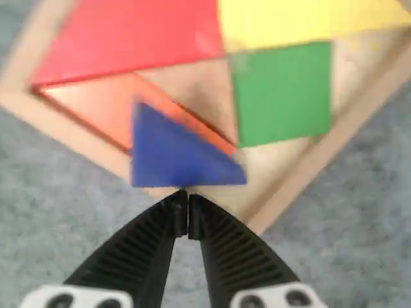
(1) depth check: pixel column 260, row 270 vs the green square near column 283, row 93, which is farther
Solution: green square near column 283, row 93
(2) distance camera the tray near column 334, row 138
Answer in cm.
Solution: 12.0
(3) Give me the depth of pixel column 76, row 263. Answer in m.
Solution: 0.139
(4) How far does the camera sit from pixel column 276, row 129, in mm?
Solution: 116
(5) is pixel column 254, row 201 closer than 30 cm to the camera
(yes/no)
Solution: yes
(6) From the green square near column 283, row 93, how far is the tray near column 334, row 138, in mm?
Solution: 30
